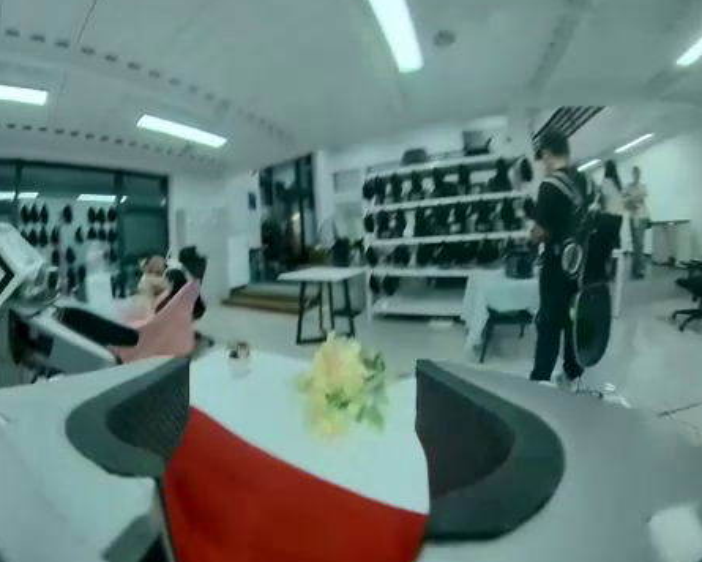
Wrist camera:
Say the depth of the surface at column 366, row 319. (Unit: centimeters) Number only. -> 327.2
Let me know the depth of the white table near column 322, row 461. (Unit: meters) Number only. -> 0.298
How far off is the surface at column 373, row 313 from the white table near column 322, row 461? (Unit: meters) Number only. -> 2.986
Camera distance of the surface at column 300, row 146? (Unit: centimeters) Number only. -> 363.7
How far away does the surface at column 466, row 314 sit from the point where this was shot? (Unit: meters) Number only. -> 2.373
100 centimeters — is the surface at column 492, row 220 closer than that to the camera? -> No.
